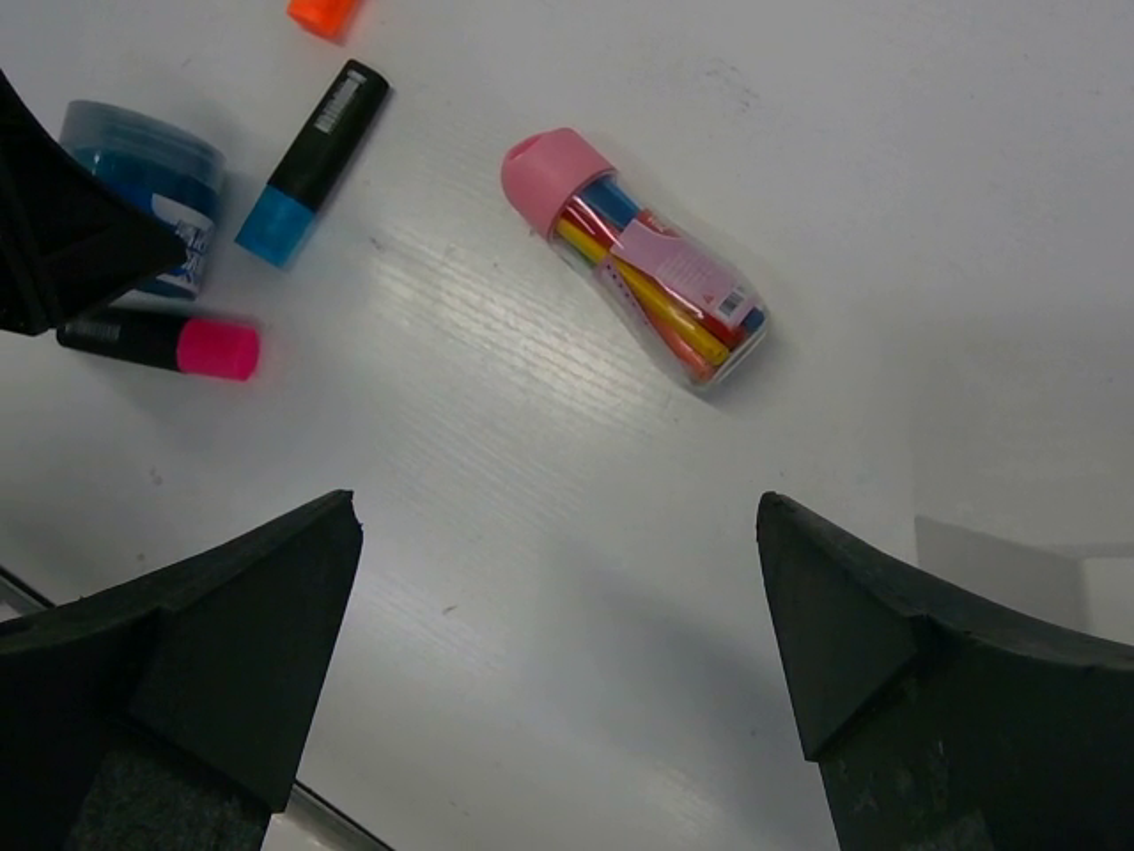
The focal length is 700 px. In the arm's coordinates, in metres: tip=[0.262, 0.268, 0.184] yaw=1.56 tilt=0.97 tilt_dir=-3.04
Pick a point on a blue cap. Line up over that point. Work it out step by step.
Blue cap: at (273, 231)
Where the gripper would land: (628, 496)
Error right in the image ≈ -0.165 m
Error up in the image ≈ 0.123 m
Image right, in the arm's axes = (cos(yaw), sin(yaw)) = (cos(1.56), sin(1.56)) = (0.011, 1.000)
Image up, in the arm's axes = (-sin(yaw), cos(yaw)) = (-1.000, 0.011)
Move = error right · image right + error up · image up = -0.165 · (0.011, 1.000) + 0.123 · (-1.000, 0.011) = (-0.125, -0.164) m
Target = tip + move = (0.262, 0.268) + (-0.125, -0.164) = (0.137, 0.104) m
Length of the move = √((-0.125)² + (-0.164)²) = 0.206 m
Lined up already (within 0.02 m)? 0.206 ≥ 0.02, so no
